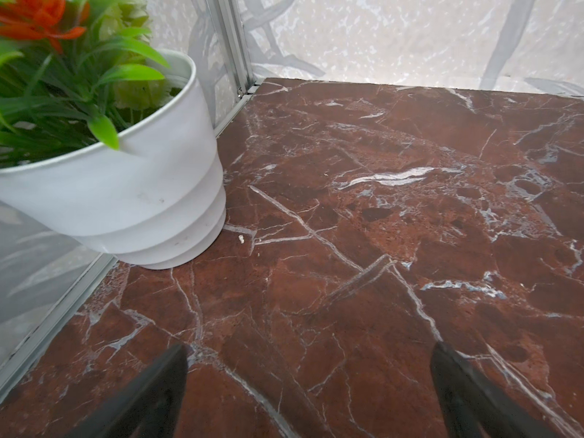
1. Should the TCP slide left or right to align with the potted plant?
Left
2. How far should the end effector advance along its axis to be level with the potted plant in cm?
5.5 centimetres
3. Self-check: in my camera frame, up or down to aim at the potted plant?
Up
